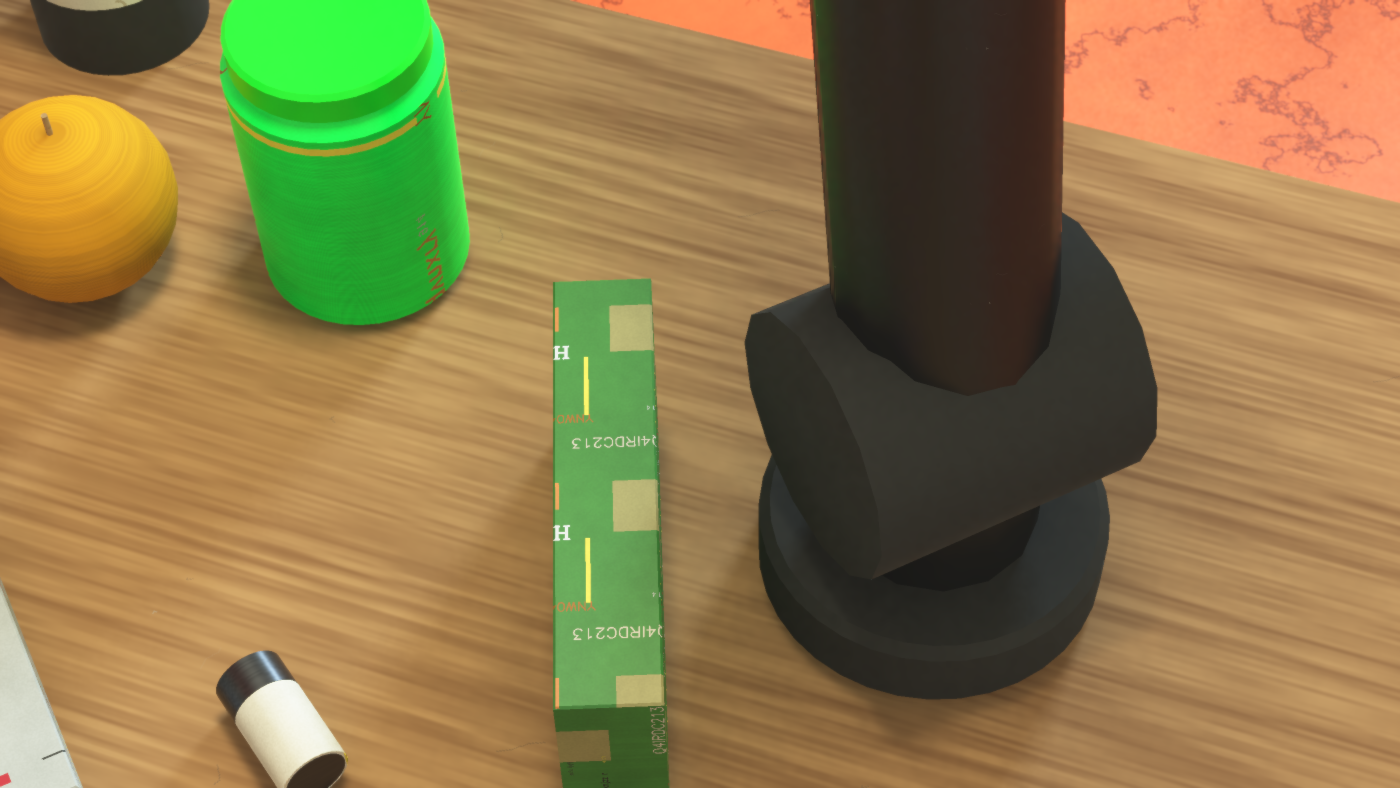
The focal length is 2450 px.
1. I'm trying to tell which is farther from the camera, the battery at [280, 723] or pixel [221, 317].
pixel [221, 317]
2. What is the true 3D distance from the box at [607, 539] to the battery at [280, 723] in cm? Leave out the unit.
13.7
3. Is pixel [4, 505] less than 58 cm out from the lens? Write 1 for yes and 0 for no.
0
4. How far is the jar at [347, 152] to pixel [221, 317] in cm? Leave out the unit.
12.7
